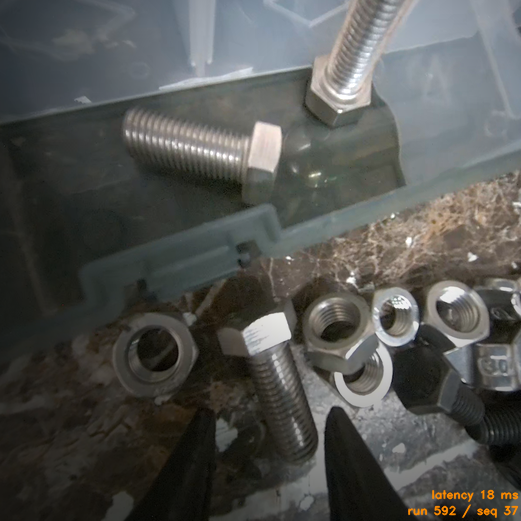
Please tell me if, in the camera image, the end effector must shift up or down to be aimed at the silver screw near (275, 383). up
